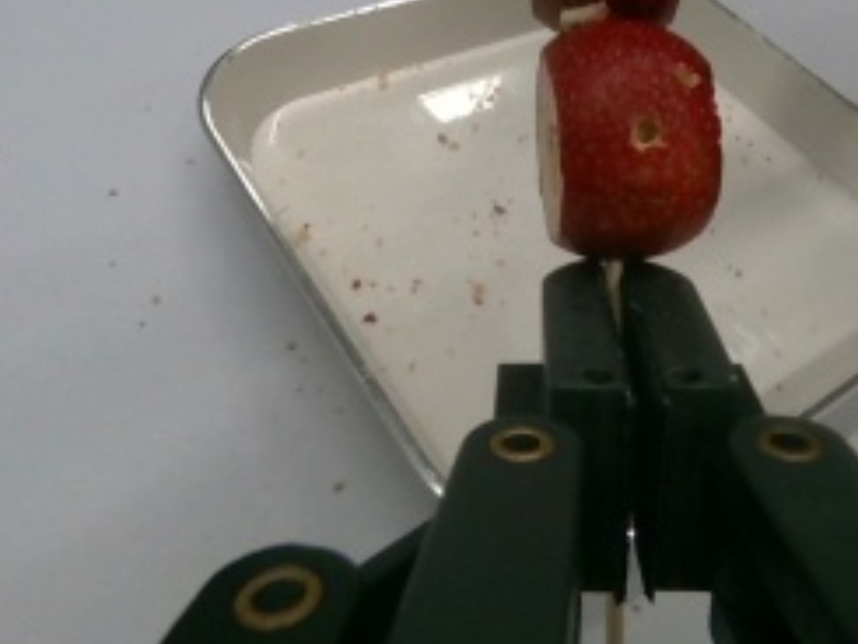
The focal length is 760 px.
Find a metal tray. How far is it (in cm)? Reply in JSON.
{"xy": [365, 103], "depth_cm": 20.3}
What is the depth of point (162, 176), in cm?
18.1
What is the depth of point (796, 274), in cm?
18.5
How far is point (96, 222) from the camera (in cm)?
17.0
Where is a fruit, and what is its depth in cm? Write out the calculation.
Position in the image: (628, 99)
Edges: (628, 22), (628, 257)
Apparent size = 257 - 22 = 235 px
True size ≈ 2.9 cm
Depth = focal length * true size / apparent size = 760 * 2.9 / 235 = 9.4 cm
